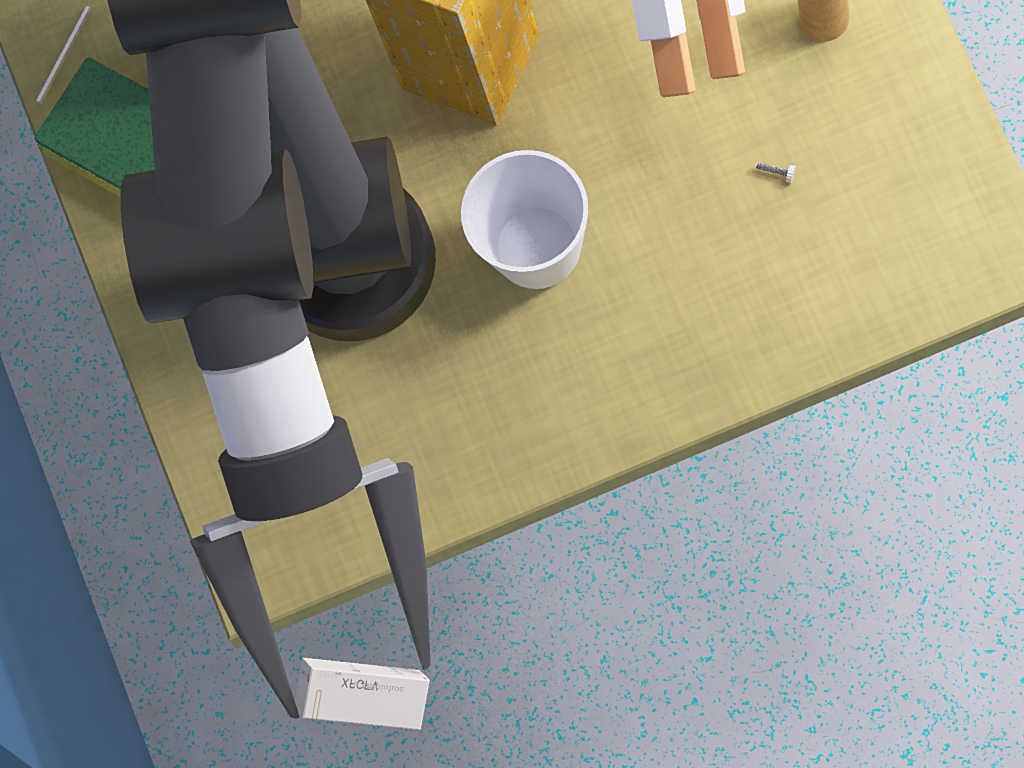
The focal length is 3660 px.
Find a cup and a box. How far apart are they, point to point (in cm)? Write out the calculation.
Cup: at (526, 217), depth ≈ 248.9 cm
Box: at (361, 694), depth ≈ 217.1 cm
Difference across the image ≈ 31.3 cm
Depth difference = 248.9 - 217.1 = 31.8 cm
Distance = √(difference across the image² + depth difference²) = √(31.3² + 31.8²) = 44.6 cm
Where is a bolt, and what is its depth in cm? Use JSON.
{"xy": [779, 171], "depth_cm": 247.3}
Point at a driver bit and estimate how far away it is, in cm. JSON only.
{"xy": [63, 54], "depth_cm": 256.2}
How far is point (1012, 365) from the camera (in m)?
3.098
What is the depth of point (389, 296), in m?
2.452
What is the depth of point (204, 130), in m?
2.020
